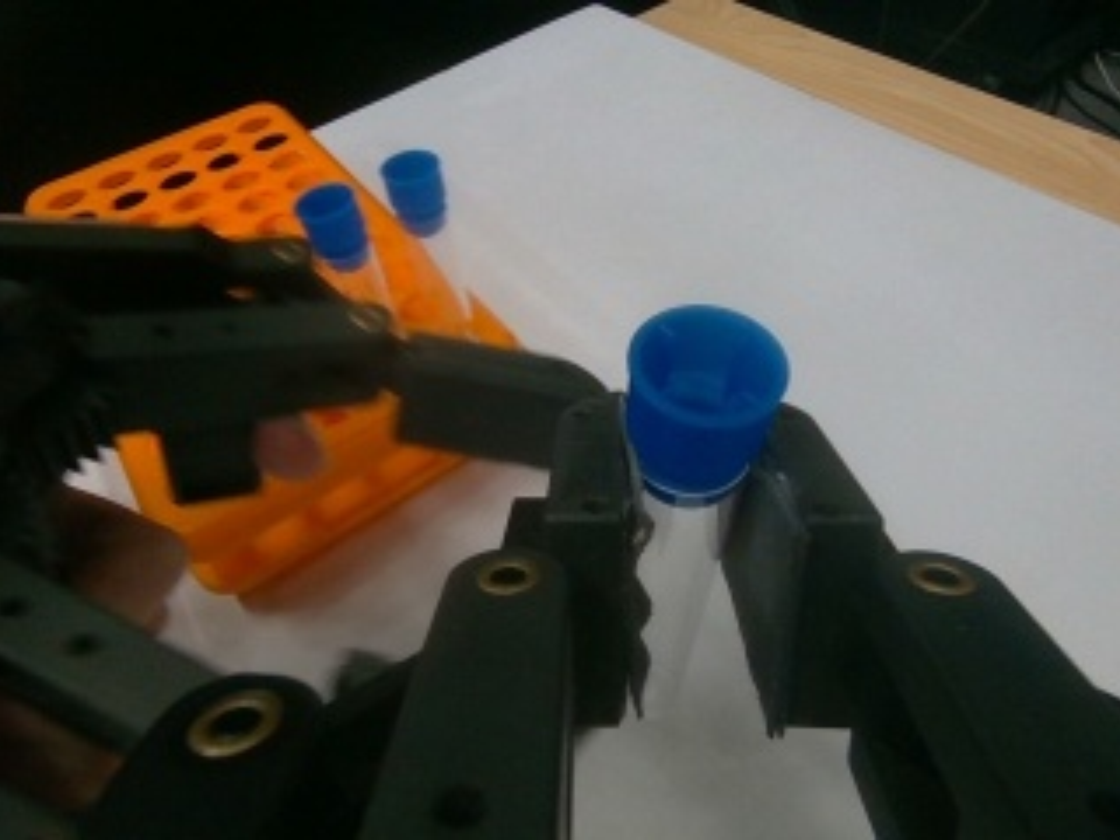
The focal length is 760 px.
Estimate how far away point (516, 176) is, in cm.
40.5
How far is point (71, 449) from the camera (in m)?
0.122
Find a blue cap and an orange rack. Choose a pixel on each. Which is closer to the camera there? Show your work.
Blue cap: at (705, 358), depth ≈ 7.1 cm
Orange rack: at (222, 176), depth ≈ 34.2 cm
Depths: 7.1 < 34.2
Answer: blue cap
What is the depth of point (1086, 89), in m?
1.536
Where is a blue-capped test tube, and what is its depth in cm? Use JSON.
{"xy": [330, 215], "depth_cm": 19.5}
